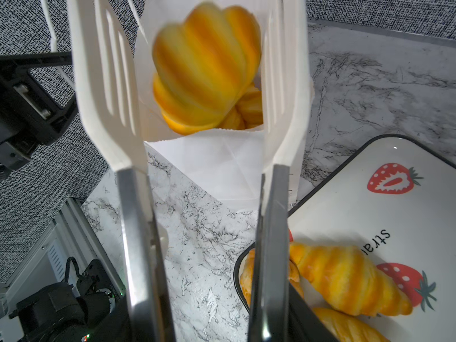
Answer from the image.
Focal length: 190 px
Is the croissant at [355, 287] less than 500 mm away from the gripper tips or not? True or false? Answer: True
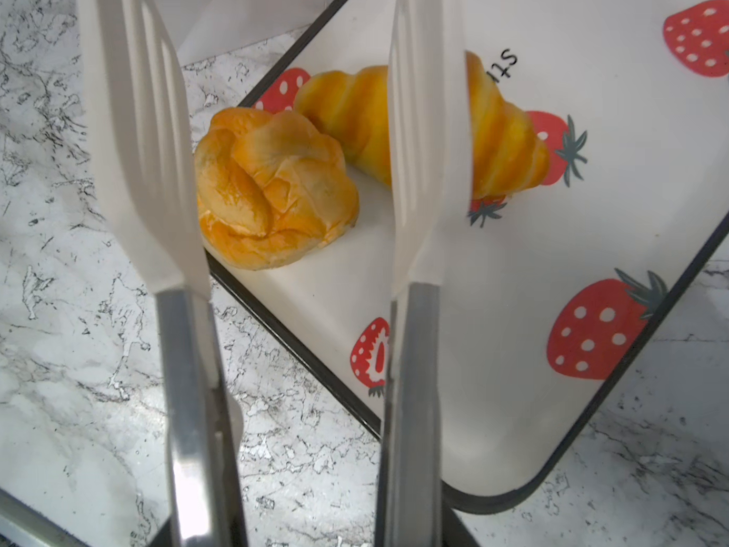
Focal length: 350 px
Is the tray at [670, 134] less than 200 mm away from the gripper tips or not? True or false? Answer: False
